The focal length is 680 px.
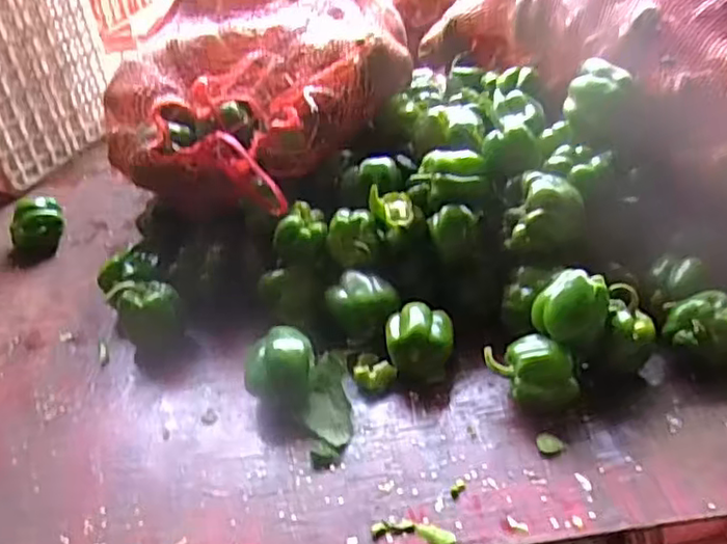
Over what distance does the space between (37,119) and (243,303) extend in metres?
0.64

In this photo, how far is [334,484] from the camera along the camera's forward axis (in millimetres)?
664

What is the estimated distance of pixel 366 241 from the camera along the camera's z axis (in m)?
0.82

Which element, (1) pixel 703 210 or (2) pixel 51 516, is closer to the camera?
(2) pixel 51 516

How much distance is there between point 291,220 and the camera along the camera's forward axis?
2.709 ft

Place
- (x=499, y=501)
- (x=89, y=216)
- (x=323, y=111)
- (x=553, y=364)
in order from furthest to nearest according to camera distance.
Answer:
1. (x=89, y=216)
2. (x=323, y=111)
3. (x=553, y=364)
4. (x=499, y=501)

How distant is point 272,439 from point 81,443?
212 millimetres

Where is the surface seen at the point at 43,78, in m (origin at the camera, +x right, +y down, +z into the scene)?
(-0.588, -0.356, 1.245)

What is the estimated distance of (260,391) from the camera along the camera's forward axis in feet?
2.42

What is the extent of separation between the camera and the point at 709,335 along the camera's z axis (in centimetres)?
70.7

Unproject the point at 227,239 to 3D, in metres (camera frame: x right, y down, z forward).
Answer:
(-0.180, -0.043, 0.900)

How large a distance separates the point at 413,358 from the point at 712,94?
1.512ft

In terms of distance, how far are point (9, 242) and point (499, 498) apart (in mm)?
843

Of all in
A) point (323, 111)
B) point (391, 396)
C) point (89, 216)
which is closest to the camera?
point (391, 396)

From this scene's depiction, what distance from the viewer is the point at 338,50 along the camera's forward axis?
0.91 meters

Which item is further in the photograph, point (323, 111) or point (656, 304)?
point (323, 111)

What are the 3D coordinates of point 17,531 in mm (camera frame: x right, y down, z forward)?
(-336, 251, 657)

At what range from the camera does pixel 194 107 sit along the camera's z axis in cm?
89.0

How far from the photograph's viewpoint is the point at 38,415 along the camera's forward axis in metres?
0.77

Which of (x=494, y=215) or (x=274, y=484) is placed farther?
(x=494, y=215)

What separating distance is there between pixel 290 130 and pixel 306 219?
122 mm

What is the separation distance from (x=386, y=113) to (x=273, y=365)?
1.263 ft

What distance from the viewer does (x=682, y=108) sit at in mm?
799
